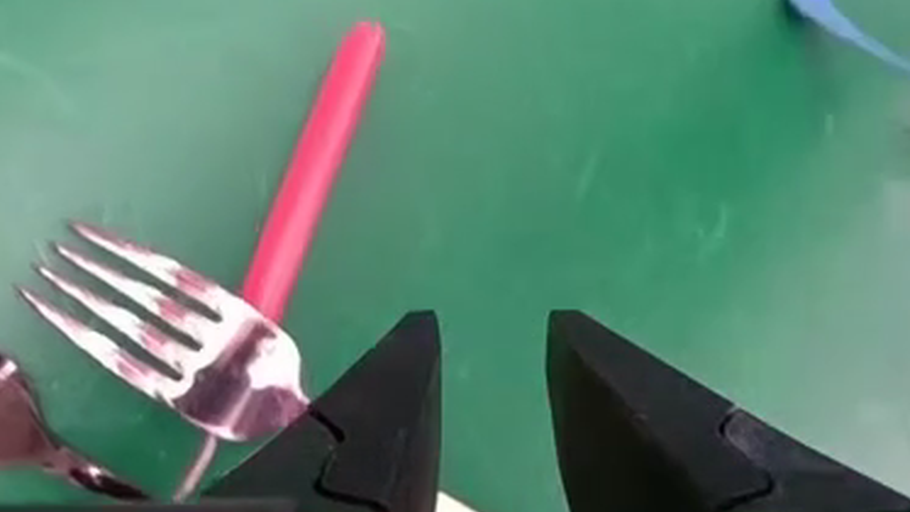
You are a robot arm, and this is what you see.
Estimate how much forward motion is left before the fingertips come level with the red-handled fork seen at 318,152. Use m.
Looks like 0.088 m.
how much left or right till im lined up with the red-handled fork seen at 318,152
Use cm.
It comes to 3.6 cm to the left.
